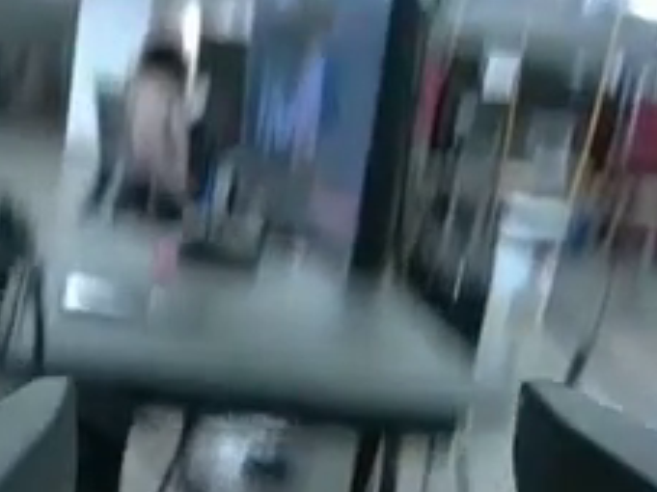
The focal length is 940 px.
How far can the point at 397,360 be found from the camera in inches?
35.11

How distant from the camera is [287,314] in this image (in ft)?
3.247

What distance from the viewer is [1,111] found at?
176.43 inches

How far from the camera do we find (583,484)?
0.092 meters

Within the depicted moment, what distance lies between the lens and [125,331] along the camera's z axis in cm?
85.0

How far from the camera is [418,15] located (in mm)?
640

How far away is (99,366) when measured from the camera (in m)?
0.764
